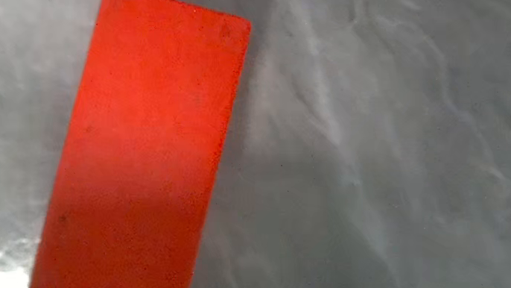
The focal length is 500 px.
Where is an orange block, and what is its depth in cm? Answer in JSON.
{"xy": [117, 254], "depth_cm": 9.3}
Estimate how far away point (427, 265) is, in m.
0.11
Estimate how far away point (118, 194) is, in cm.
9.3
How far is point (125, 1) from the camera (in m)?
0.09
